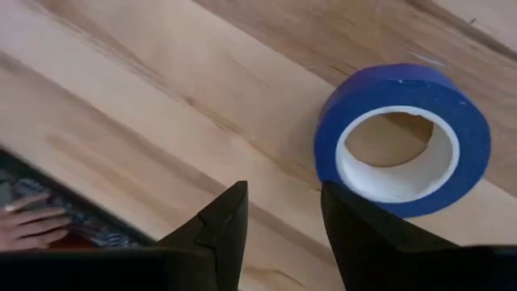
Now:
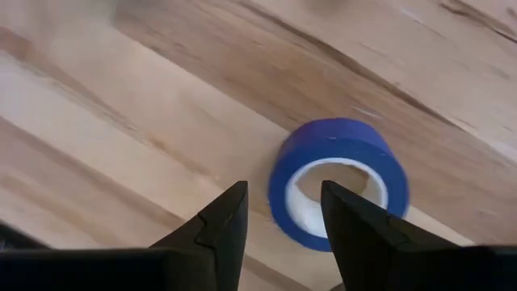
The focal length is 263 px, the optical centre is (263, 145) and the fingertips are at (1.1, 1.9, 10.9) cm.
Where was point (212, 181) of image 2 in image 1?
[246, 142]
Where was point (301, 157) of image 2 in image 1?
[354, 108]
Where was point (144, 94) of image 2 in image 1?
[176, 47]
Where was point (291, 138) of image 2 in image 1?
[337, 91]
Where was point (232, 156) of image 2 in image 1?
[269, 113]
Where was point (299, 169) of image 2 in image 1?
[351, 123]
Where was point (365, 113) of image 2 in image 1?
[425, 60]
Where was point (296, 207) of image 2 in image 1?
[346, 169]
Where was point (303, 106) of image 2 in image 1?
[350, 54]
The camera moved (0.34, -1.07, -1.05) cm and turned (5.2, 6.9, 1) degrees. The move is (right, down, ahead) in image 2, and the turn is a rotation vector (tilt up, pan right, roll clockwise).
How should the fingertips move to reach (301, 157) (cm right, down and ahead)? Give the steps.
Match in image 1: (354, 108)
Lens distortion: small
With the camera's turn undone = (354, 108) rotated by (-5.2, -6.9, -1) degrees = (319, 132)
Disparity in y = 132 − 157 = -25 px
Pixels from centre = 132 − 145 = -13 px
Depth = (focal length × move down − pixels from centre × move ahead) ÷ disparity = (263 × (-1.07) − (-13) × (-1.05)) ÷ (-25) = (-281.41 − 13.65) ÷ (-25) = -295.06 ÷ (-25) = 11.8 cm
Right of the camera = (x − centre x) × depth ÷ focal length = (301 − 263) × 11.8 ÷ 263 = 1.7 cm
Down from the camera = (y − centre y) × depth ÷ focal length = (157 − 145) × 11.8 ÷ 263 = 0.5 cm
From the fingertips = (right, down, depth) − fingertips = (1.7, 0.5, 11.8) − (1.1, 1.9, 10.9) = (0.6, -1.4, 0.9) cm
Is that point where the fingertips would close? maybe
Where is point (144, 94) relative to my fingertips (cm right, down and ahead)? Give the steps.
Match in image 1: (176, 47)
Lens distortion: small
With the camera's turn undone = (176, 47) rotated by (-5.2, -6.9, -1) degrees = (141, 71)
Disparity in y = 71 − 94 = -23 px
Pixels from centre = 71 − 145 = -74 px
Depth = (focal length × move down − pixels from centre × move ahead) ÷ disparity = (263 × (-1.07) − (-74) × (-1.05)) ÷ (-23) = (-281.41 − 77.7) ÷ (-23) = -359.11 ÷ (-23) = 15.6 cm
Right of the camera = (x − centre x) × depth ÷ focal length = (144 − 263) × 15.6 ÷ 263 = -7.1 cm
Down from the camera = (y − centre y) × depth ÷ focal length = (94 − 145) × 15.6 ÷ 263 = -3.0 cm
From the fingertips = (right, down, depth) − fingertips = (-7.1, -3.0, 15.6) − (1.1, 1.9, 10.9) = (-8.2, -4.9, 4.7) cm
Is that point where the fingertips would close? no
